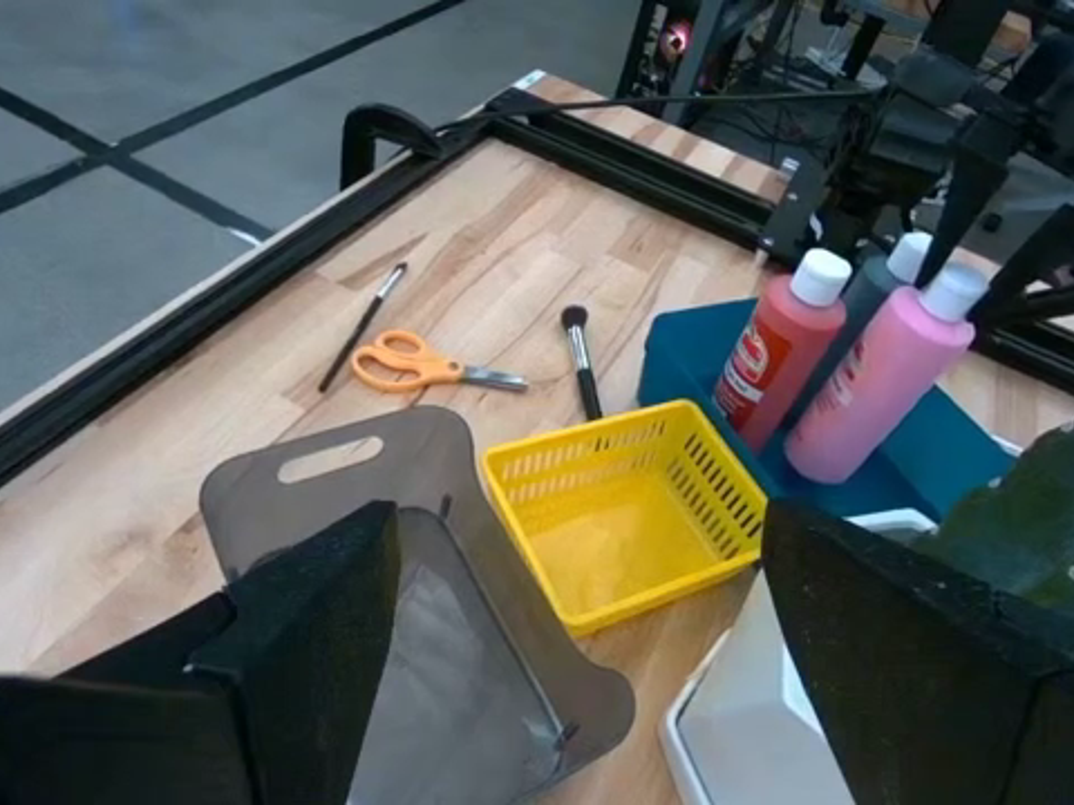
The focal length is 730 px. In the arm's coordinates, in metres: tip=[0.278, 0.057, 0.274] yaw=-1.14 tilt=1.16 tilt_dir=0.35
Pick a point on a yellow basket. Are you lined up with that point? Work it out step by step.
Yellow basket: pixel (629, 504)
Spot straight below the gripper: below the image
Offset right in the image ≈ 0.107 m
Offset up in the image ≈ 0.233 m
Image right, in the arm's axes = (cos(yaw), sin(yaw)) = (cos(-1.14), sin(-1.14)) = (0.418, -0.909)
Image up, in the arm's axes = (-sin(yaw), cos(yaw)) = (0.909, 0.418)
Move = offset right × image right + offset up × image up = 0.107 × (0.418, -0.909) + 0.233 × (0.909, 0.418) = (0.257, 0.000) m
New position = tip + move = (0.278, 0.057) + (0.257, 0.000) = (0.535, 0.057) m
Length of the move = √(0.257² + 0.000²) = 0.257 m
Lined up (within 0.02 m)? 0.257 ≥ 0.02, so no
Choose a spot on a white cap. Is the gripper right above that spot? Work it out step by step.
White cap: pixel (824, 271)
Spot straight below the gripper: below the image
Offset right in the image ≈ 0.178 m
Offset up in the image ≈ 0.279 m
Image right, in the arm's axes = (cos(yaw), sin(yaw)) = (cos(-1.14), sin(-1.14)) = (0.418, -0.909)
Image up, in the arm's axes = (-sin(yaw), cos(yaw)) = (0.909, 0.418)
Move = offset right × image right + offset up × image up = 0.178 × (0.418, -0.909) + 0.279 × (0.909, 0.418) = (0.328, -0.045) m
New position = tip + move = (0.278, 0.057) + (0.328, -0.045) = (0.606, 0.012) m
Length of the move = √(0.328² + (-0.045)²) = 0.331 m
Lined up (within 0.02 m)? 0.331 ≥ 0.02, so no
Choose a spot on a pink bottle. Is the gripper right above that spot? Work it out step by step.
Pink bottle: pixel (918, 334)
Spot straight below the gripper: below the image
Offset right in the image ≈ 0.227 m
Offset up in the image ≈ 0.246 m
Image right, in the arm's axes = (cos(yaw), sin(yaw)) = (cos(-1.14), sin(-1.14)) = (0.418, -0.909)
Image up, in the arm's axes = (-sin(yaw), cos(yaw)) = (0.909, 0.418)
Move = offset right × image right + offset up × image up = 0.227 × (0.418, -0.909) + 0.246 × (0.909, 0.418) = (0.319, -0.104) m
New position = tip + move = (0.278, 0.057) + (0.319, -0.104) = (0.597, -0.047) m
Length of the move = √(0.319² + (-0.104)²) = 0.336 m
Lined up (within 0.02 m)? 0.336 ≥ 0.02, so no
